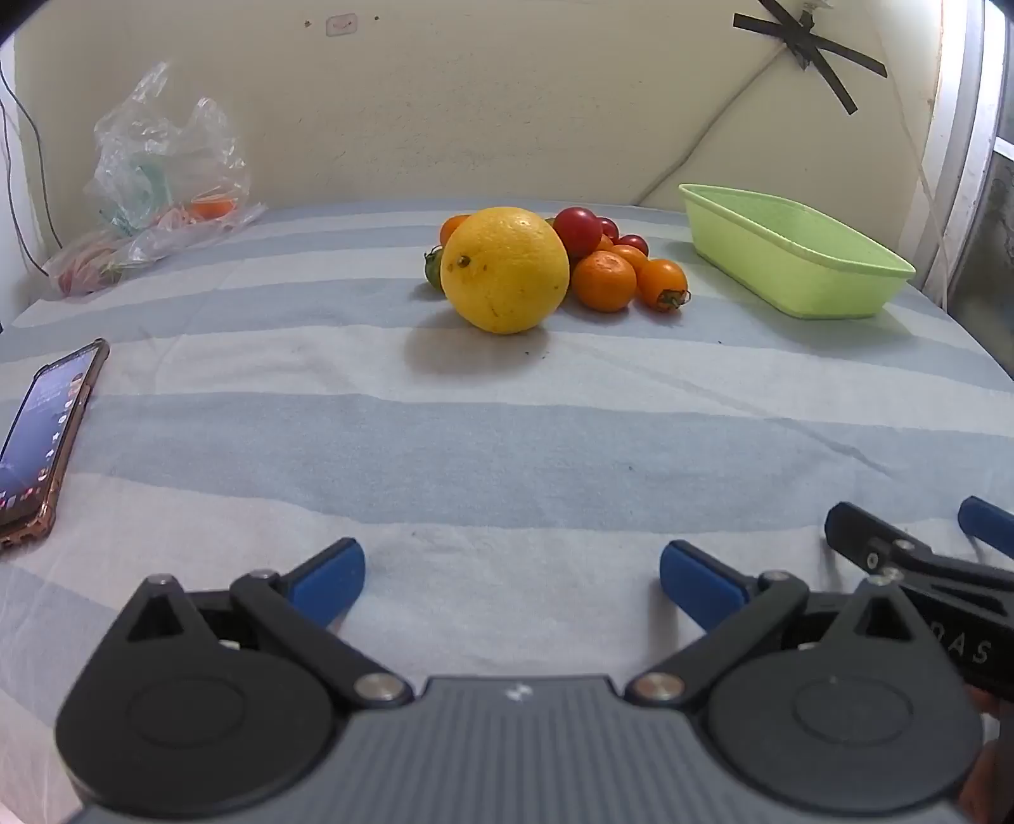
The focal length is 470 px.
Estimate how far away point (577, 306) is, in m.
0.27
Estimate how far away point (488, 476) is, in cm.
17.5
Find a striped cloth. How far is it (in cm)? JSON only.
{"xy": [290, 393], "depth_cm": 20.7}
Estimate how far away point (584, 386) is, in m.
0.22
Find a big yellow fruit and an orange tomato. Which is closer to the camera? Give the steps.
Big yellow fruit: at (505, 267), depth ~ 21.1 cm
Orange tomato: at (603, 281), depth ~ 25.3 cm
Compare the depths: 21.1 < 25.3
Closer to the camera: big yellow fruit
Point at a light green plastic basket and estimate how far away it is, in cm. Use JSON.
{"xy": [804, 262], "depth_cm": 24.6}
